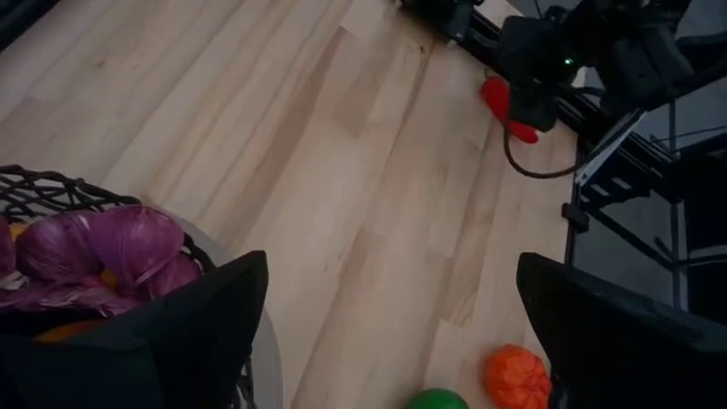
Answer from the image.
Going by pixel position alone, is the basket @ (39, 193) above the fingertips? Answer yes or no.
Yes
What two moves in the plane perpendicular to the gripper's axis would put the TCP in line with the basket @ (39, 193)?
23.5 cm to the left, 2.1 cm down
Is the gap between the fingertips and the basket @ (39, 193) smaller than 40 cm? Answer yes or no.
Yes
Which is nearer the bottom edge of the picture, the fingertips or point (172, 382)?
Point (172, 382)
